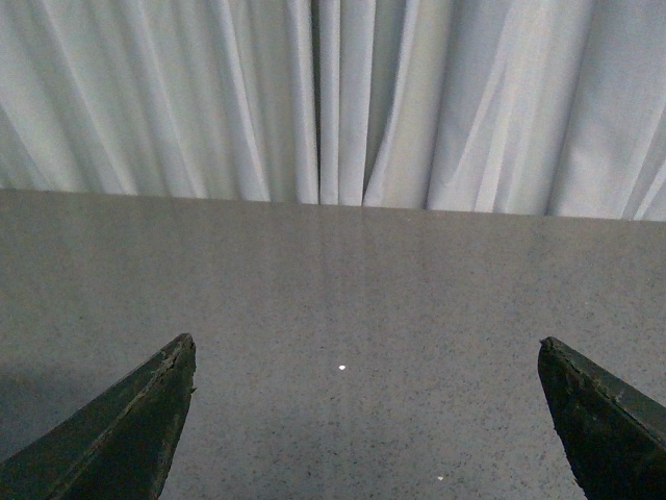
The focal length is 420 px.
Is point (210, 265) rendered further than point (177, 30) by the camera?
No

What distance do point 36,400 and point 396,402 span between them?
12.62 inches

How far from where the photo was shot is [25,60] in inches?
26.39

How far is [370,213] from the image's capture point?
2.211 feet

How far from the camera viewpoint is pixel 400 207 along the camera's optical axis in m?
0.695

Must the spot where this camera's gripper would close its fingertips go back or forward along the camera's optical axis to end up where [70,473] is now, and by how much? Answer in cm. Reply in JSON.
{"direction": "back", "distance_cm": 4.1}

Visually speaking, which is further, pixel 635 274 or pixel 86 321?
pixel 635 274

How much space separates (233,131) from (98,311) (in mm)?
343

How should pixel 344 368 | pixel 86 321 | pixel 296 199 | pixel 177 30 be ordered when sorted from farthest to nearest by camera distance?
pixel 296 199 → pixel 177 30 → pixel 86 321 → pixel 344 368

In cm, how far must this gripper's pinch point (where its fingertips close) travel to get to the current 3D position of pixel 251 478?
25.5

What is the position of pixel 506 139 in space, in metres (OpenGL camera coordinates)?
(0.242, 0.162, -0.577)

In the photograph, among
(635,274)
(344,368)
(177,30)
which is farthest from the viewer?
(177,30)

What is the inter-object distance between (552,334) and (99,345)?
46.7 centimetres

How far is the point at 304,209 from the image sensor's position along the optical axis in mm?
695

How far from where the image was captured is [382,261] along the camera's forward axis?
1.805ft

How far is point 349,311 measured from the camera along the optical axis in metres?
0.463

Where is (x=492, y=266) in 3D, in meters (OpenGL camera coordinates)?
(0.204, -0.014, -0.531)

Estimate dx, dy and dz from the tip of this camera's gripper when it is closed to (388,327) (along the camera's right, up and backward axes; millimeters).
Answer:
(51, -54, -339)

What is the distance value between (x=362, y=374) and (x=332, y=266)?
0.188m

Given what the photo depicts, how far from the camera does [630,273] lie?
50.6 cm

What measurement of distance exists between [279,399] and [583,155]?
0.514m

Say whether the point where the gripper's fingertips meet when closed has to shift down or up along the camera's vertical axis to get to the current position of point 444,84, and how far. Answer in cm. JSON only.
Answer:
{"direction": "up", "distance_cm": 25.4}

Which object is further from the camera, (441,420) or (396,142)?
(396,142)

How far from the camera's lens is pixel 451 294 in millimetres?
485

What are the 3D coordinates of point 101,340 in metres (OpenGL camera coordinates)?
(-0.244, -0.090, -0.433)

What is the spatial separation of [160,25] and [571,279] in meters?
0.654

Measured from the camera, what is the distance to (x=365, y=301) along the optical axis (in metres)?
0.479
